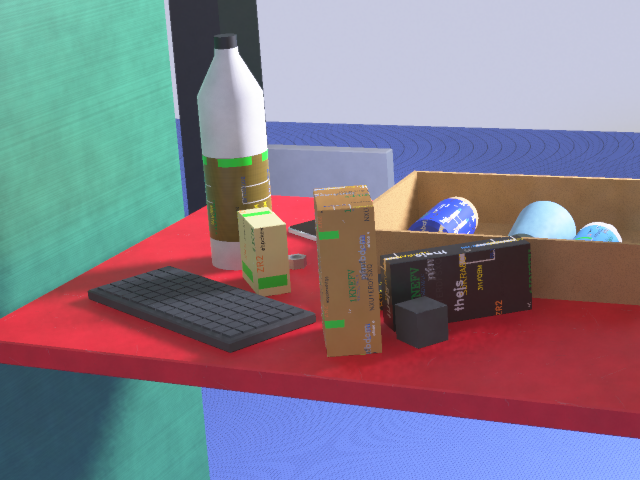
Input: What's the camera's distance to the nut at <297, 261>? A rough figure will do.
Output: 6 ft.
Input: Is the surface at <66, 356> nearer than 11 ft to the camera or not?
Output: Yes.
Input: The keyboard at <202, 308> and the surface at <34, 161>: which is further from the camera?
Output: The surface at <34, 161>.
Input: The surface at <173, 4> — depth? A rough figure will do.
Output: 15 ft.
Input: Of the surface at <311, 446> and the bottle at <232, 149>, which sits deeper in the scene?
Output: The surface at <311, 446>.
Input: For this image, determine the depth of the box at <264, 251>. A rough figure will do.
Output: 6 ft.
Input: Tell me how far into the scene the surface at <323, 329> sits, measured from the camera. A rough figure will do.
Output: 5 ft.
